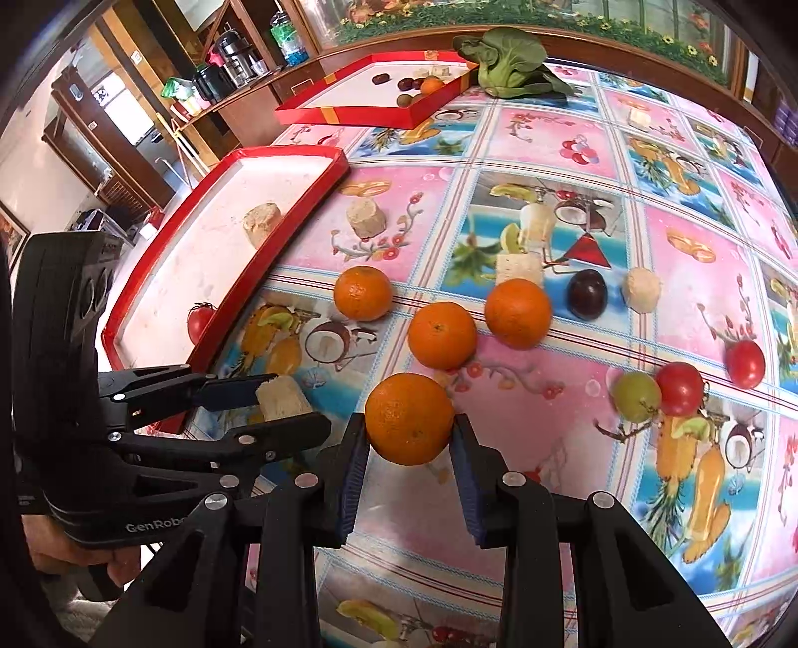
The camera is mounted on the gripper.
Were the green fruit near 636,392 exchanged with an item placed at the very middle of the picture, in which direction, left or right, would the item be carried?
right
Sweeping a sheet leftward across the whole view, which ends up covered last: the green fruit near 636,392 or the orange near 408,410?
the orange
